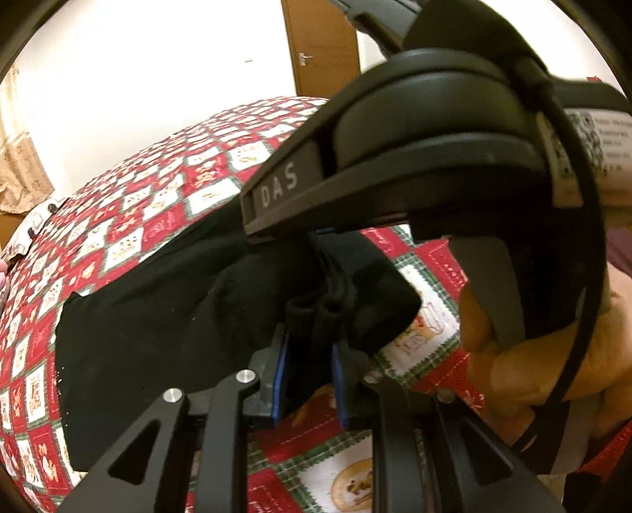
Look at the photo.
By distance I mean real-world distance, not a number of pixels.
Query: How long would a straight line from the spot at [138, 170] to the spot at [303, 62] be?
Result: ~2.25 metres
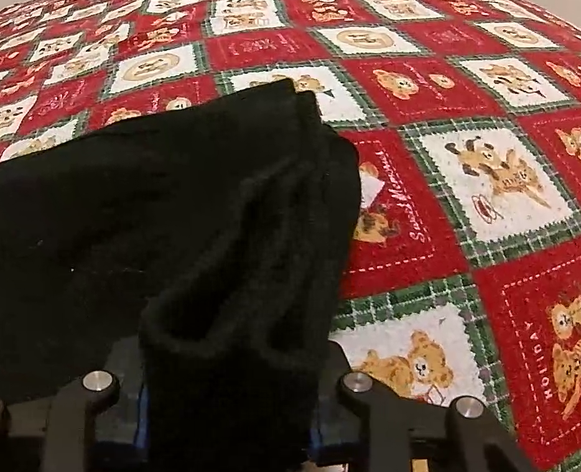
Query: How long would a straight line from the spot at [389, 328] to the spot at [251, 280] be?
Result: ~0.07 metres
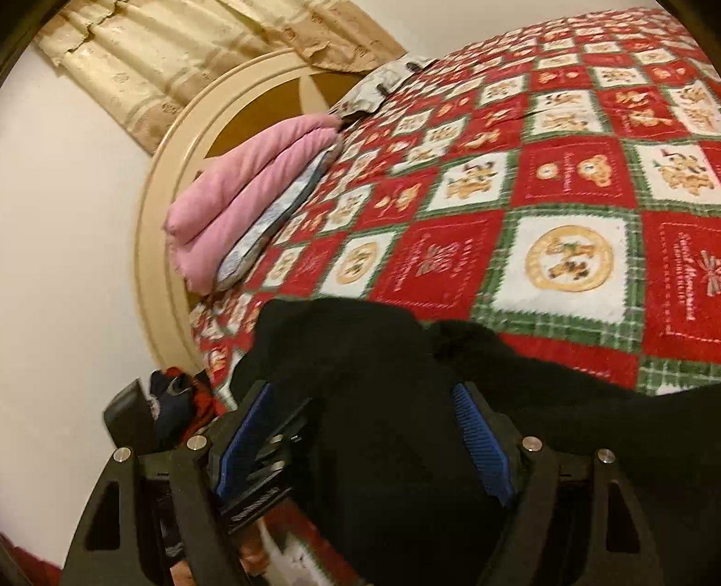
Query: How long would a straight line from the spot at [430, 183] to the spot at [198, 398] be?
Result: ~0.76 metres
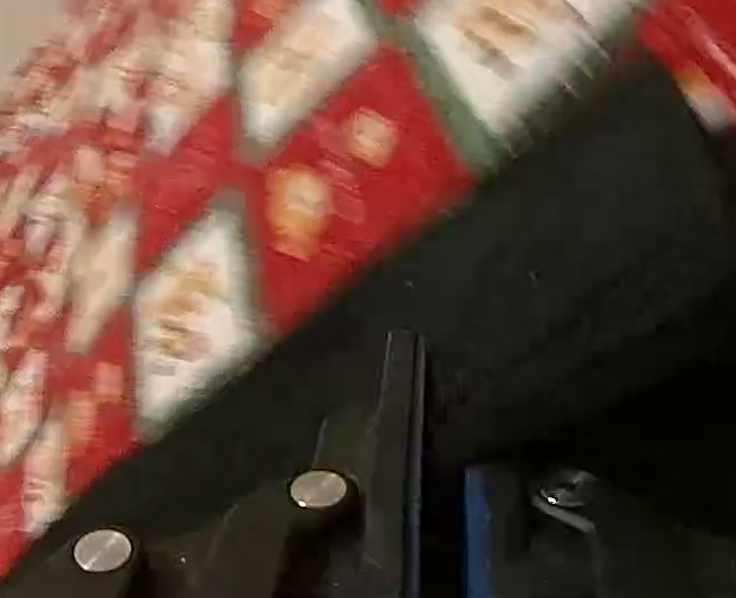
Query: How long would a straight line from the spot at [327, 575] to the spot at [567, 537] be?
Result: ~0.03 metres
